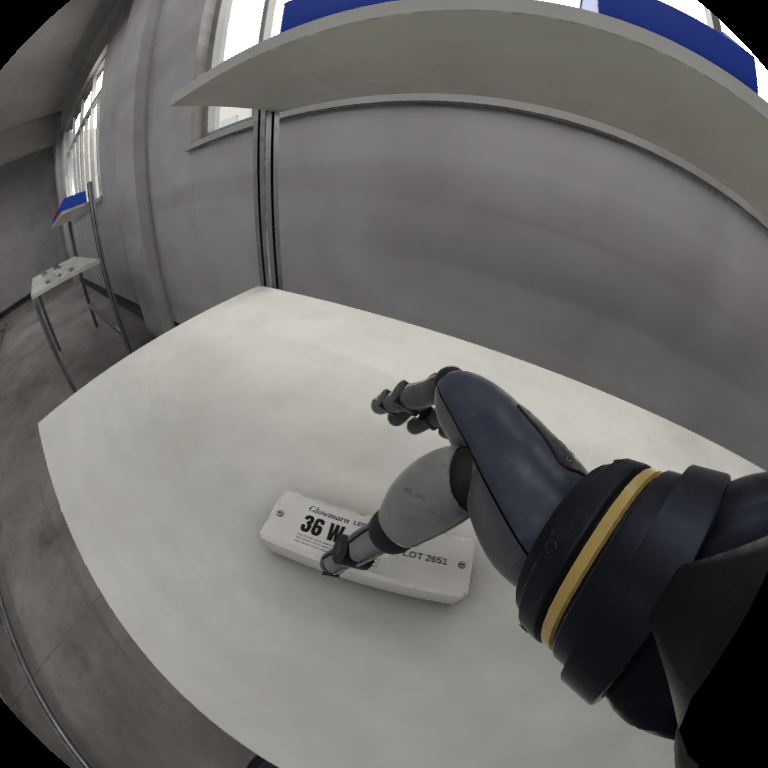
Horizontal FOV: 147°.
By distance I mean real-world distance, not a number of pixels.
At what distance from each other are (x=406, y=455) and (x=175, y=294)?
7.681ft

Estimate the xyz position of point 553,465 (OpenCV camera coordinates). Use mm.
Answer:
(49, 24, 75)

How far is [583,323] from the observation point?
2.534 ft

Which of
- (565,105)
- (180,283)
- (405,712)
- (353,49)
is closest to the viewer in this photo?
(405,712)

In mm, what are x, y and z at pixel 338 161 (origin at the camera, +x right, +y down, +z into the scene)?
(-159, -777, 835)

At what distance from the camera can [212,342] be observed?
1.408ft

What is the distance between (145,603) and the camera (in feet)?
0.444

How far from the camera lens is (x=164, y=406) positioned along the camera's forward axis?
1.010 feet

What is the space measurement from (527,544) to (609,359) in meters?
1.008

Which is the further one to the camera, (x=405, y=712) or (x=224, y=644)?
(x=224, y=644)

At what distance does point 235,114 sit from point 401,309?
68.496 ft

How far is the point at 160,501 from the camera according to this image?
8.33 inches

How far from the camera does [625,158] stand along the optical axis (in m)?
0.445

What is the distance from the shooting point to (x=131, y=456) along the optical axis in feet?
0.794

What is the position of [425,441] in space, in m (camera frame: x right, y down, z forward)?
(0.043, 0.060, 0.304)

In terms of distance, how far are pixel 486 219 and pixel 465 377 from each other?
2.746 feet

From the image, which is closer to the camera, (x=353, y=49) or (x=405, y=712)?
(x=405, y=712)

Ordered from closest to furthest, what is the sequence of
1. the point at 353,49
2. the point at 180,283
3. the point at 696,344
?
the point at 353,49 → the point at 696,344 → the point at 180,283

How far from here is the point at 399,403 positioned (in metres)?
0.181

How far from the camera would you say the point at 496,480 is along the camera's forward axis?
0.257 ft

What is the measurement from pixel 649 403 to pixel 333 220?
4.353ft

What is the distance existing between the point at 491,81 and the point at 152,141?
2.300 m

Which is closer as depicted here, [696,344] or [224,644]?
[224,644]
